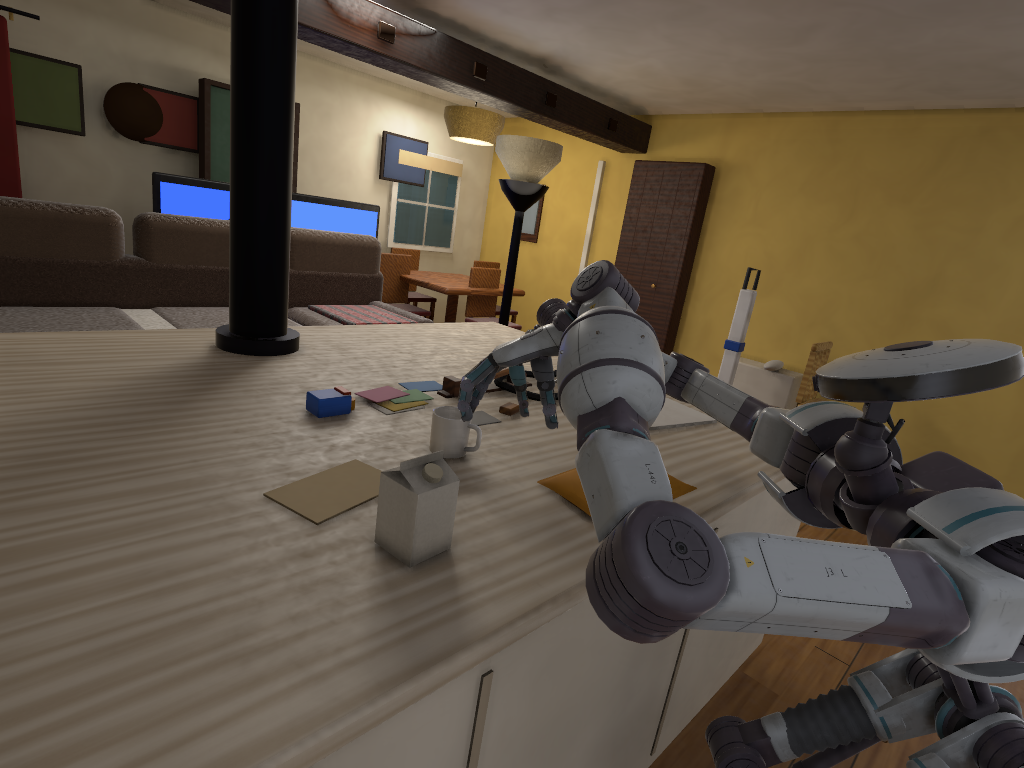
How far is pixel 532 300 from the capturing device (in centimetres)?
715.9

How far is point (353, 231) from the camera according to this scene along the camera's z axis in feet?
15.982

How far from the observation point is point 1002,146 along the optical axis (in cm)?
393.6

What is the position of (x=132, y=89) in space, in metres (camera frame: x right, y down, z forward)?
(-3.056, -2.372, 4.507)

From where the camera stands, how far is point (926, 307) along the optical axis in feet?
14.188

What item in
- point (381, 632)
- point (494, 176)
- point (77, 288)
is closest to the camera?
point (381, 632)

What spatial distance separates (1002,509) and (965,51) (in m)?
3.685

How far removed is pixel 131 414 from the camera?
4.049 feet

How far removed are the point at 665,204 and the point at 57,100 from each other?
5134 millimetres

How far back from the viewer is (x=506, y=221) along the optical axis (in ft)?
24.100

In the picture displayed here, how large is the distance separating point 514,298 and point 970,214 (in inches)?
183.93

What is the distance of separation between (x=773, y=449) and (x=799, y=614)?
658mm

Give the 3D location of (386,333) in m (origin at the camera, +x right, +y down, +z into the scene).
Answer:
(-0.534, -0.215, 2.380)

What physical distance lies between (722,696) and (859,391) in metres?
1.597

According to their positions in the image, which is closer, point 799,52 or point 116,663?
point 116,663

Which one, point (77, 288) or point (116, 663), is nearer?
point (116, 663)

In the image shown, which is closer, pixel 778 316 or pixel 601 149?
pixel 778 316

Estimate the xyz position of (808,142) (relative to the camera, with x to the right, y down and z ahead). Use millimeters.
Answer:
(2535, -2065, 4785)

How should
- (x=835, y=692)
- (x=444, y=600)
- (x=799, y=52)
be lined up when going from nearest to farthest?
1. (x=444, y=600)
2. (x=835, y=692)
3. (x=799, y=52)

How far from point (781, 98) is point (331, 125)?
4.265 m

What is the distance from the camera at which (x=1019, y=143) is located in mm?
3874

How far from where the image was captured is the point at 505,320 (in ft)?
16.546

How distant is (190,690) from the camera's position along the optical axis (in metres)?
0.598
